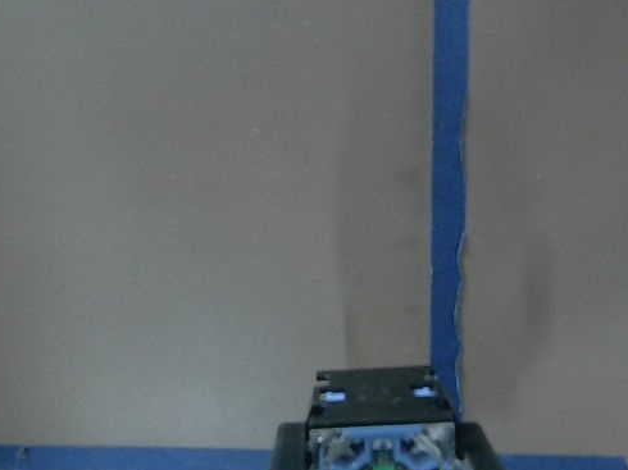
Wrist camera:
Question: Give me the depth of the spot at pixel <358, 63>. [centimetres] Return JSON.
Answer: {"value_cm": 17.0}

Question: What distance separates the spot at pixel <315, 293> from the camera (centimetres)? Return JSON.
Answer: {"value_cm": 18.1}

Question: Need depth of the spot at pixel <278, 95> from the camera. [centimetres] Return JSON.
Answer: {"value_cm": 17.5}

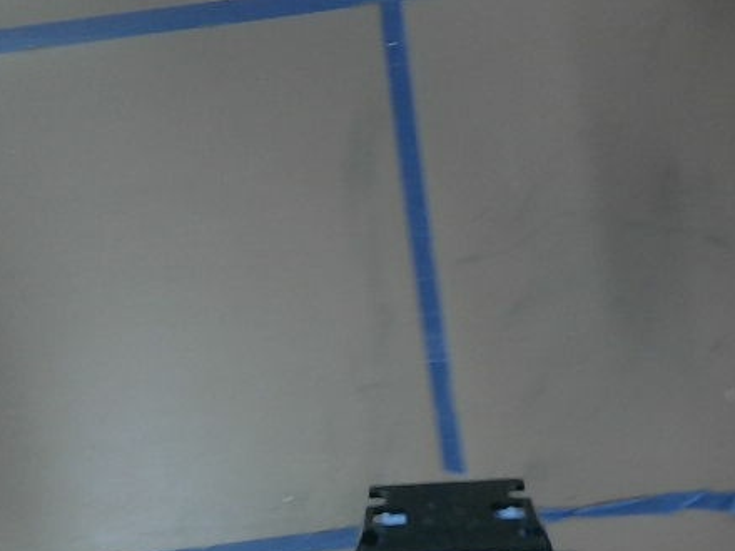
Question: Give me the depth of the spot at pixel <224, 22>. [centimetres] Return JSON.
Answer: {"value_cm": 33.6}

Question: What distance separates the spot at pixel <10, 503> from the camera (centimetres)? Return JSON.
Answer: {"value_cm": 34.8}

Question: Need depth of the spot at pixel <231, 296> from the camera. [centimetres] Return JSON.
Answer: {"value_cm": 34.2}

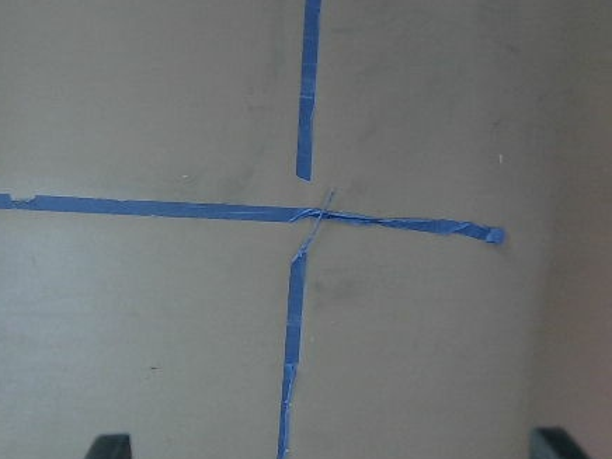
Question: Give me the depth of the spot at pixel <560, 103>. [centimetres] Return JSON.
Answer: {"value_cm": 42.4}

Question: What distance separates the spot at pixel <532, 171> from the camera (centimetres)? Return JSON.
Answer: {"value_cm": 42.9}

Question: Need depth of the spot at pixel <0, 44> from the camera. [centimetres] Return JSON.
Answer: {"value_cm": 39.7}

